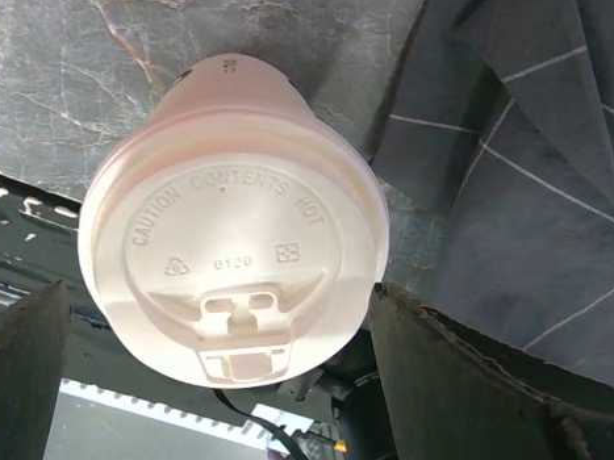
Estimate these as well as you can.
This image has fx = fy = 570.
pixel 360,305 depth (from camera) = 16.8 cm
distance pixel 211,37 to pixel 462,352 = 18.3 cm
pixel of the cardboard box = Cardboard box not found
white-lidded cream paper cup visible = Yes
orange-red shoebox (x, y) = Not in view
